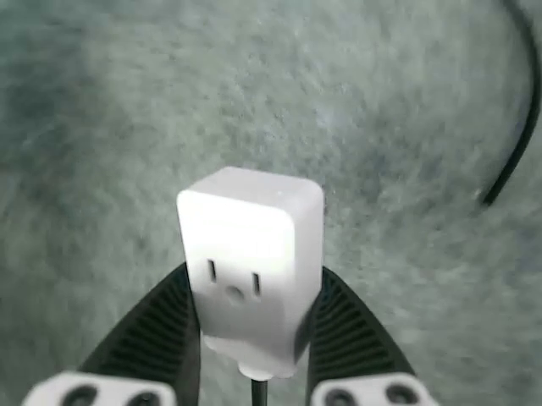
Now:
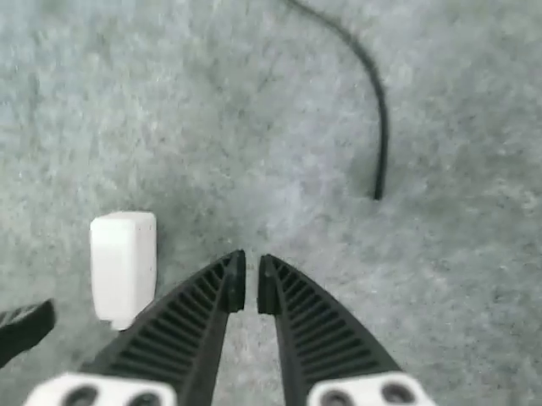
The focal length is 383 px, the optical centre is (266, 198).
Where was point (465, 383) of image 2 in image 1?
[479, 380]
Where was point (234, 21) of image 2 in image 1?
out of view
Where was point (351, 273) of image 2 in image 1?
[428, 261]
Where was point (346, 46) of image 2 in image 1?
[522, 44]
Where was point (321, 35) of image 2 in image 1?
[504, 22]
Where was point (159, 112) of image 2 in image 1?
[309, 37]
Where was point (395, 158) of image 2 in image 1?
[516, 172]
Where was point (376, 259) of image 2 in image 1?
[456, 256]
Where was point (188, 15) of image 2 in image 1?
out of view
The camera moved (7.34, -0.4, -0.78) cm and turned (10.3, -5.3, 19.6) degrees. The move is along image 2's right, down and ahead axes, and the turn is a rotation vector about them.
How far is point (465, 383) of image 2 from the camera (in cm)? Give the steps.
Same point in image 1: (479, 380)
Lens distortion: small
With the camera's turn undone = (479, 380) rotated by (-10.3, 5.3, -19.6) degrees = (622, 381)
Disparity in x = 622 - 465 = 157 px
Pixels from centre = 622 - 266 = 356 px
Depth = (focal length × move right - pixels from centre × move ahead) / disparity = (383 × 7.34 - 356 × (-0.78)) / 157 = (2811.22 - (-277.68)) / 157 = 3088.9 / 157 = 19.7 cm
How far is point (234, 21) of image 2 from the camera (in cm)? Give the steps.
Same point in image 1: out of view, so can't triangulate
Depth by eye ≈ 20.0 cm
